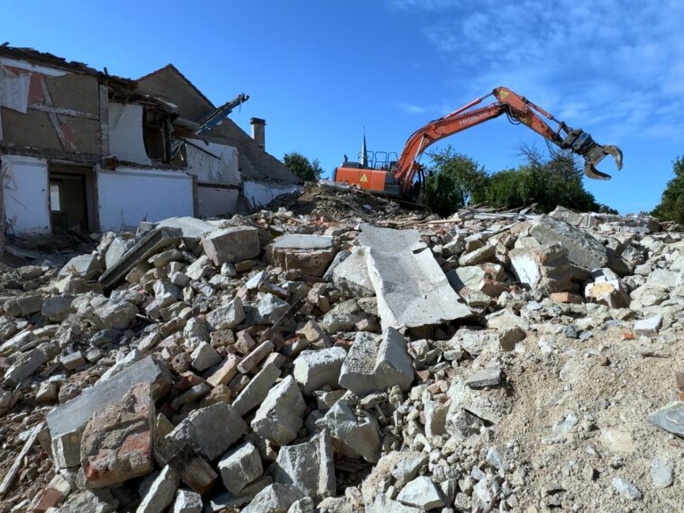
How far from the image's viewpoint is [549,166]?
23.7 meters

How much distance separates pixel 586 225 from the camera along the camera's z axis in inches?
284

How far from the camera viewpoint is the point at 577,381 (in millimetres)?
2803

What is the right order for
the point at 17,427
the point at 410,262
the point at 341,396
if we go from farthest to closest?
1. the point at 410,262
2. the point at 17,427
3. the point at 341,396

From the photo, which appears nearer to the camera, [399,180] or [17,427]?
[17,427]

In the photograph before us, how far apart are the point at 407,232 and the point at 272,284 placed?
1937 millimetres

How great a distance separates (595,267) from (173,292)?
14.8 ft

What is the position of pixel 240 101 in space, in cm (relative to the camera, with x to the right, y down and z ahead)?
(-350, -543, 1664)

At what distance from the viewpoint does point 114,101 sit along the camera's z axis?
12736 millimetres

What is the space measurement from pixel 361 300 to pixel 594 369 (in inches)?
88.3

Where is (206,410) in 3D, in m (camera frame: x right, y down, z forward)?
(-0.89, 1.01, 3.16)

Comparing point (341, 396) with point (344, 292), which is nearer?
point (341, 396)

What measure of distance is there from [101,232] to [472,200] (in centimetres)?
1448

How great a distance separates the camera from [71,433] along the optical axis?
3226 millimetres

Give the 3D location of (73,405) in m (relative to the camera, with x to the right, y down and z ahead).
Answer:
(-1.92, 1.07, 3.50)

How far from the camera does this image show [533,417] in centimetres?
268

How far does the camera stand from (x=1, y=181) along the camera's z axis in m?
10.2

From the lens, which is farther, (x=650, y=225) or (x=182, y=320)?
(x=650, y=225)

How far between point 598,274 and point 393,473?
10.4ft

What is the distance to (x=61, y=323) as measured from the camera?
5.41m

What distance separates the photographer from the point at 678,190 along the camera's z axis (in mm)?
26423

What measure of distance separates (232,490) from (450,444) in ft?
4.47

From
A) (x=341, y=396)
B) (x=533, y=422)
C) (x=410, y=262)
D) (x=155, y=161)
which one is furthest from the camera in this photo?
(x=155, y=161)
